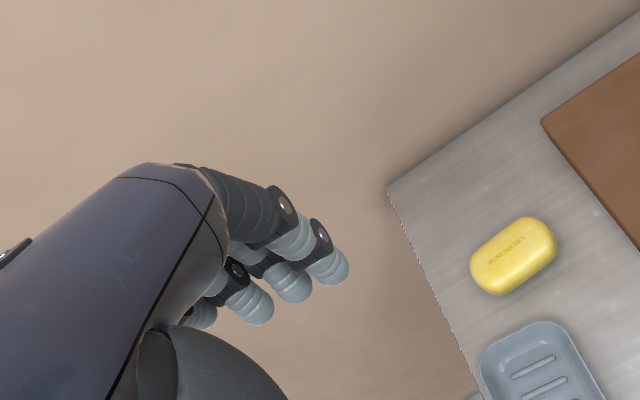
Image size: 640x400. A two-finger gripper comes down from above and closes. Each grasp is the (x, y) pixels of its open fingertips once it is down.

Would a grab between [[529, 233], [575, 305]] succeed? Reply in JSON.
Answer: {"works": false, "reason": "finger_hits_object"}

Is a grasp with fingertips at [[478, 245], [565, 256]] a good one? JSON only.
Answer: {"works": true}

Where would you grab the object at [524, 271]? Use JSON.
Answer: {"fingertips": [[494, 228], [537, 295]]}

